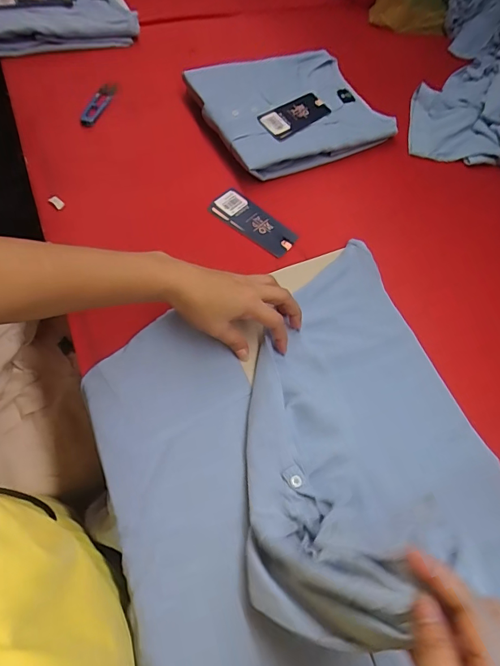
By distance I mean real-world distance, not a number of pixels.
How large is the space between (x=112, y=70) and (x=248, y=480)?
2.094 ft

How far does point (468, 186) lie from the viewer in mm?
619

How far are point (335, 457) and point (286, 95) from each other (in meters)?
0.505

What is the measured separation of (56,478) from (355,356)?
426mm

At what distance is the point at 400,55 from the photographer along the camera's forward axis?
2.654ft

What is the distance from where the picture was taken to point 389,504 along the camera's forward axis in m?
0.394

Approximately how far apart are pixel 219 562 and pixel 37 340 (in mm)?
456

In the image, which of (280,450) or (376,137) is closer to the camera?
(280,450)

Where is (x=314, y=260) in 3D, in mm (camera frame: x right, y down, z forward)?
(82, -91, 512)

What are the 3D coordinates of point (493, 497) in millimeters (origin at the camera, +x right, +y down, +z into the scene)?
(241, 163, 403)

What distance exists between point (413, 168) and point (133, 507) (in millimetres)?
598

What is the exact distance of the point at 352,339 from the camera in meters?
0.462

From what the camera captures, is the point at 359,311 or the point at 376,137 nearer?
the point at 359,311

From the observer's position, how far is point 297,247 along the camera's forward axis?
0.522 m

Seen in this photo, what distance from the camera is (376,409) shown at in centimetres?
42.9

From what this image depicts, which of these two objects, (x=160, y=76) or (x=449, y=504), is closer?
(x=449, y=504)

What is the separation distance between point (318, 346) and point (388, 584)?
0.244 meters

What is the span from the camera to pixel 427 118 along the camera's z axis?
2.128 feet

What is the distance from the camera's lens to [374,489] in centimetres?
39.6

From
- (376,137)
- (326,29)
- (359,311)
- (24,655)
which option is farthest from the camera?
(326,29)

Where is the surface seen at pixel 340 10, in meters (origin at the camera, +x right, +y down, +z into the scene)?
(0.171, -0.612, 0.770)

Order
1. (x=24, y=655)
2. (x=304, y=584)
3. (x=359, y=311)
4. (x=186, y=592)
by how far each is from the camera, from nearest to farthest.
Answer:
(x=24, y=655) < (x=304, y=584) < (x=186, y=592) < (x=359, y=311)

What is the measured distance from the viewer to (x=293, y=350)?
44.9cm
